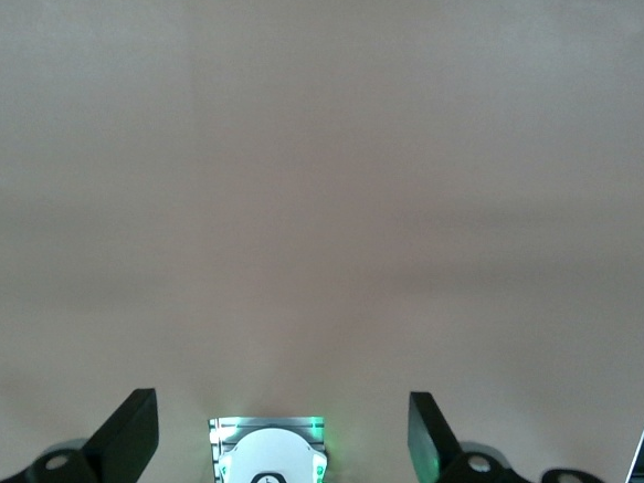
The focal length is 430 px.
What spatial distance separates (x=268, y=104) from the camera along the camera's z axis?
0.561 meters

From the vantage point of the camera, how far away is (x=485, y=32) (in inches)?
21.46

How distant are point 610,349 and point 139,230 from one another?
0.769m

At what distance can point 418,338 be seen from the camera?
683 mm

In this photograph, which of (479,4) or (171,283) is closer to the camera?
(479,4)

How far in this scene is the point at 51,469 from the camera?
10.0 cm

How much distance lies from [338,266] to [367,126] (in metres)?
0.205

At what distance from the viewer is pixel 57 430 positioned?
713 mm

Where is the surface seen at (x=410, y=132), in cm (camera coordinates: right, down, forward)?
(11.9, -14.8, 58.1)

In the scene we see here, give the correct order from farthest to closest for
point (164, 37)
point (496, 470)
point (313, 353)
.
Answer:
point (313, 353), point (164, 37), point (496, 470)

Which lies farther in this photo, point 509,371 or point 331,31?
point 509,371

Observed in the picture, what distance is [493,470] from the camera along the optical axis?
101 mm

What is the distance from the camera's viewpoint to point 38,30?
0.523 m

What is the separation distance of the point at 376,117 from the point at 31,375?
2.202 feet

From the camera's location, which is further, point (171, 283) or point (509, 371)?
point (509, 371)

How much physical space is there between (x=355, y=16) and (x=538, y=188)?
347 mm

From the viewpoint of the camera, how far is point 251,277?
2.095ft

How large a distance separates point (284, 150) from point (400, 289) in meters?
0.269

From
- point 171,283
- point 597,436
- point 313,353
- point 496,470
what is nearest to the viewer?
point 496,470

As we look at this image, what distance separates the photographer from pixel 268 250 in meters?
0.626

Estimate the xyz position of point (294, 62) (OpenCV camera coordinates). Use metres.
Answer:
(-0.036, -0.229, 0.547)

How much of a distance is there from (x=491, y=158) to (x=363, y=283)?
253 millimetres

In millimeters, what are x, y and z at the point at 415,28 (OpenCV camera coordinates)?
(118, -269, 540)
